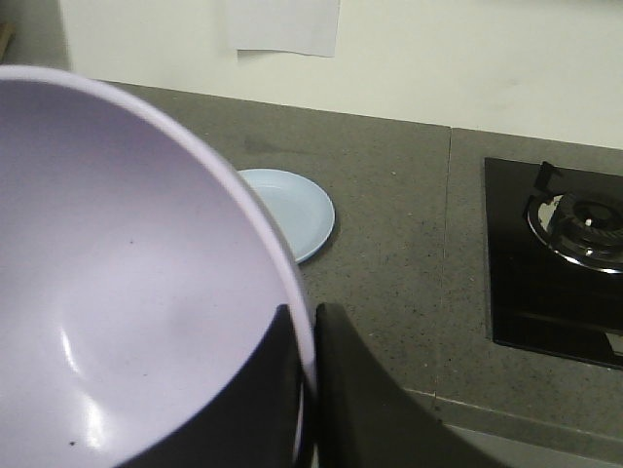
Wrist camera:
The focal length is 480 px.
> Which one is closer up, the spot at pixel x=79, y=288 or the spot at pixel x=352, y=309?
The spot at pixel x=79, y=288.
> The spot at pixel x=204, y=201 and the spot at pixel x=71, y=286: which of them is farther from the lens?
The spot at pixel x=71, y=286.
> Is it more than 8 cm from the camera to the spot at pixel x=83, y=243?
Yes.
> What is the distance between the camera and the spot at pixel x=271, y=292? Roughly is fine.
14 cm.
